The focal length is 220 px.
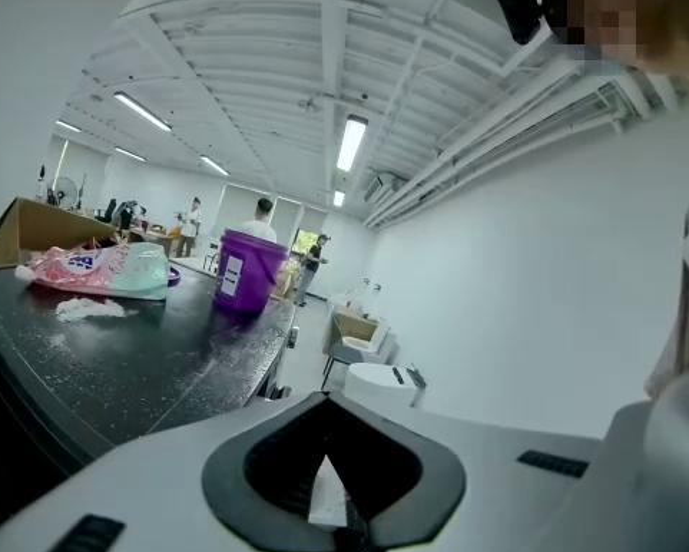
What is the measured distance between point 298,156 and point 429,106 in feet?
8.352

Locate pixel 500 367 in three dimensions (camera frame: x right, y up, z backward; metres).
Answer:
(1.003, -0.565, -1.174)

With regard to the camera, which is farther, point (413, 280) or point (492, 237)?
point (413, 280)

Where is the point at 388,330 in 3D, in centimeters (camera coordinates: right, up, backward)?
(54.5, -65.7, -257.6)

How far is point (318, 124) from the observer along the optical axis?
2.432m

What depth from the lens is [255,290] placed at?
45.3 centimetres

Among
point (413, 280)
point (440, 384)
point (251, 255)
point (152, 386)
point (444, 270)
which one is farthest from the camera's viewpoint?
point (413, 280)

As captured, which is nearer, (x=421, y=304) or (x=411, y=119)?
(x=411, y=119)

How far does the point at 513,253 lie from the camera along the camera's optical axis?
54.15 inches

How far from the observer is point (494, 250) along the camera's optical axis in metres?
1.577

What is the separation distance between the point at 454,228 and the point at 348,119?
1.533 metres

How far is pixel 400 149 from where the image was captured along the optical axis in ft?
8.264

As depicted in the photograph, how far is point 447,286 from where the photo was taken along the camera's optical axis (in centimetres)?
207.9

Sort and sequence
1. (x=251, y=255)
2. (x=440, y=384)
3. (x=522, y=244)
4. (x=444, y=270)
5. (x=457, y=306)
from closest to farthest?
(x=251, y=255) → (x=522, y=244) → (x=440, y=384) → (x=457, y=306) → (x=444, y=270)

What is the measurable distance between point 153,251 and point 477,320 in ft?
6.174

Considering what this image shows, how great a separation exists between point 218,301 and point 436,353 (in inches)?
76.26

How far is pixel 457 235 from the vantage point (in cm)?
215.4

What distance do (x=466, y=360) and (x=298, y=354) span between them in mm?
1901

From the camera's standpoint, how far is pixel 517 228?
138.0 centimetres

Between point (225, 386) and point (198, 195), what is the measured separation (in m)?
5.037

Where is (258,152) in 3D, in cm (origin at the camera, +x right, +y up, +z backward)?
(-161.3, 242.0, -370.5)

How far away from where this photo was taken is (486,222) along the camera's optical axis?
1.757 metres

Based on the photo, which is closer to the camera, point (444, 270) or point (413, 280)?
point (444, 270)
